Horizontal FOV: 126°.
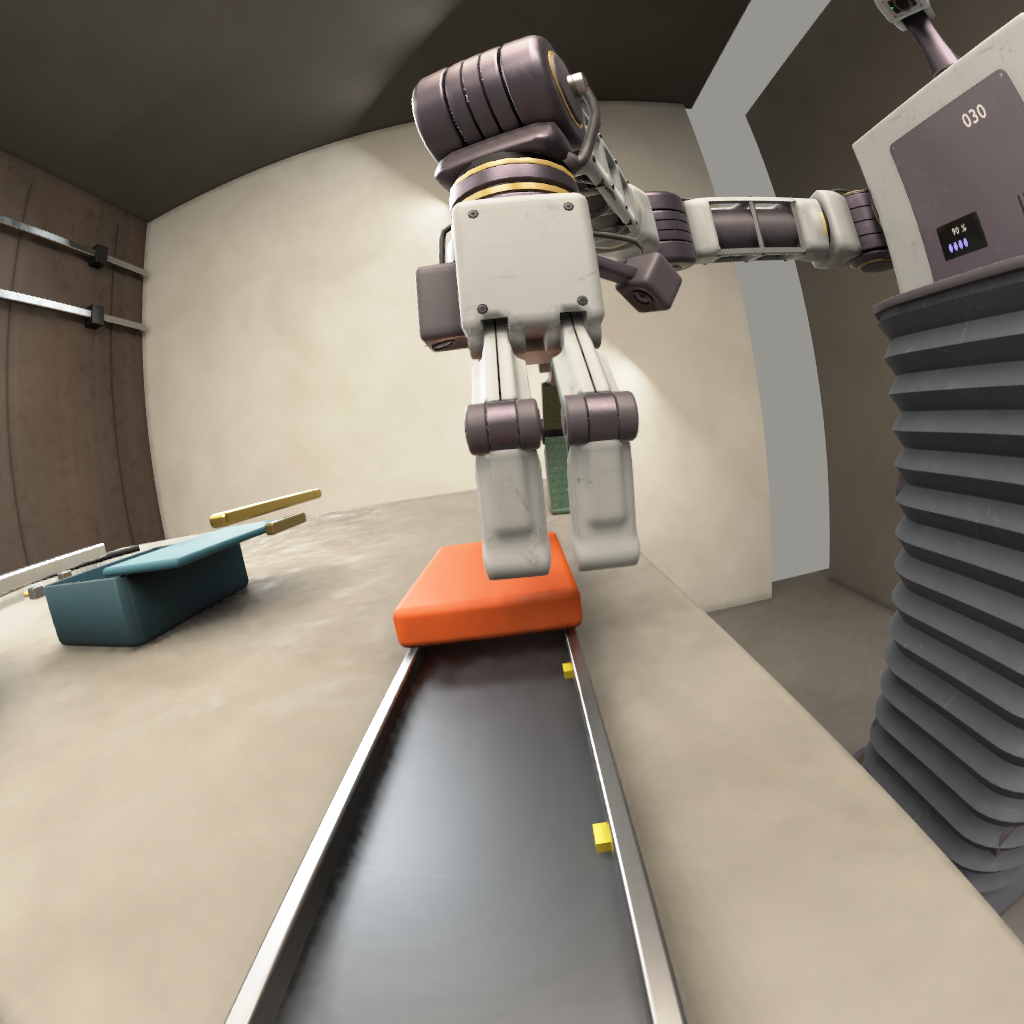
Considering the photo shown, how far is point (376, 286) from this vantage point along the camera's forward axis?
1795 mm

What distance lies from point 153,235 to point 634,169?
257.7 centimetres

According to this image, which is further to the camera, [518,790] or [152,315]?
[152,315]

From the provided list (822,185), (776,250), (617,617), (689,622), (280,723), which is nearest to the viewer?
(280,723)

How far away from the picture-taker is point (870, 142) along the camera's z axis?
0.320m

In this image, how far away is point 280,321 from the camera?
181.7 centimetres

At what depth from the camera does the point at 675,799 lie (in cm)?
9.3

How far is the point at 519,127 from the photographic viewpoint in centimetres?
16.8

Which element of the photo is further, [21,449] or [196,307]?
[196,307]

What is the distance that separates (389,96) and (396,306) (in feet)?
3.419

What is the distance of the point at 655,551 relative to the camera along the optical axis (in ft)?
6.387

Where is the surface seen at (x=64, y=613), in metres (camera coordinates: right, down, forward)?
(-0.335, 0.076, 0.228)

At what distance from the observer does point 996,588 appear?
23.7cm

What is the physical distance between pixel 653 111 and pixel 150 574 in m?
2.631

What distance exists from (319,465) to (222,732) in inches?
76.28

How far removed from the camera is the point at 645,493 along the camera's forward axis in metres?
1.911

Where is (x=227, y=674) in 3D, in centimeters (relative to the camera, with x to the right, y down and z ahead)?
(-14.3, 8.2, 19.4)

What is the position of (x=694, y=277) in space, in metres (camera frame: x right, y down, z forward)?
(0.806, -1.035, 1.767)

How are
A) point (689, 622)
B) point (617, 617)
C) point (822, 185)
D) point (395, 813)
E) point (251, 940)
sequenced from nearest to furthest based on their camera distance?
1. point (251, 940)
2. point (395, 813)
3. point (689, 622)
4. point (617, 617)
5. point (822, 185)

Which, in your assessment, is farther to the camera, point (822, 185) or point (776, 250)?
point (822, 185)

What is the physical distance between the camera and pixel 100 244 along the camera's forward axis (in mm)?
1342

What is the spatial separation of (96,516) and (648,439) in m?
2.481

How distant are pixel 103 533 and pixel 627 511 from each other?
233.9 centimetres
